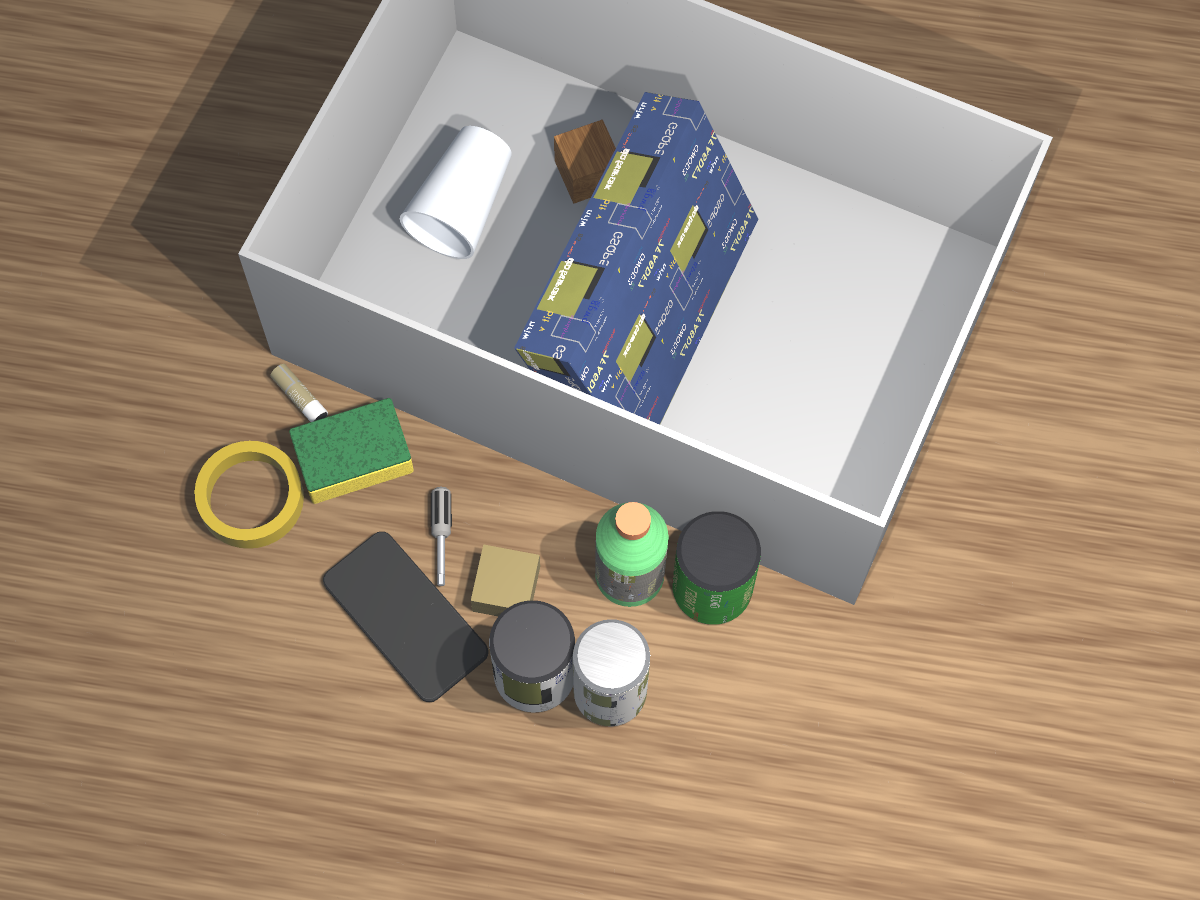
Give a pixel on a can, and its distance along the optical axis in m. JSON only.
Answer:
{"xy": [532, 655], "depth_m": 1.914}

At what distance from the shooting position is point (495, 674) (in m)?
1.960

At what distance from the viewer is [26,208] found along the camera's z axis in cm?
218.6

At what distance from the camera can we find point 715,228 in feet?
6.849

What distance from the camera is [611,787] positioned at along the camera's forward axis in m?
1.985

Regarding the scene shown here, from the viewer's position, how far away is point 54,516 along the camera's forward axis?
2073mm

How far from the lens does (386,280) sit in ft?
7.077

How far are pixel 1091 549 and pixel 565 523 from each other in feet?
1.599

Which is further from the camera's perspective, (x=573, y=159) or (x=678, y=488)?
(x=573, y=159)

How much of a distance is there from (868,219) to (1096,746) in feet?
1.820

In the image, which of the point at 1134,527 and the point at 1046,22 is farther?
the point at 1046,22

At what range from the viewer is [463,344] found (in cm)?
189.7

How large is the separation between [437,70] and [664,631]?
0.624m

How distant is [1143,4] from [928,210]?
0.340 meters

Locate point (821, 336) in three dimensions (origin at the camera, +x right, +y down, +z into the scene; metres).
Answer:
(0.212, -0.109, 2.139)

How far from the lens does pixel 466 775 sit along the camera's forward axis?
1988mm

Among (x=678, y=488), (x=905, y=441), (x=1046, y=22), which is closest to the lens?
(x=678, y=488)

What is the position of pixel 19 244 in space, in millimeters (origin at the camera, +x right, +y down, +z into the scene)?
(-565, -200, 2172)
